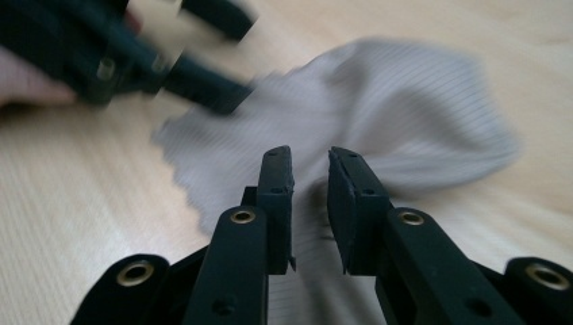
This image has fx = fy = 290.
(1) If I'm looking through this camera, how far away is the point at (x=522, y=81), in cm? No need to be exact. Format: JSON
Solution: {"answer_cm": 17}
(2) i need the depth for the point at (x=369, y=224)
In cm, please. No need to be exact. Format: JSON
Solution: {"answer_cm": 7}
(3) Roughly how far is the point at (x=197, y=218) from the point at (x=372, y=140) in the actual scene, in cm? No need to be exact. Format: JSON
Solution: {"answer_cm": 9}
(4) Which is at a greater distance from the camera, the point at (x=354, y=71) or the point at (x=197, y=218)? Format: JSON
Solution: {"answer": "point at (x=354, y=71)"}
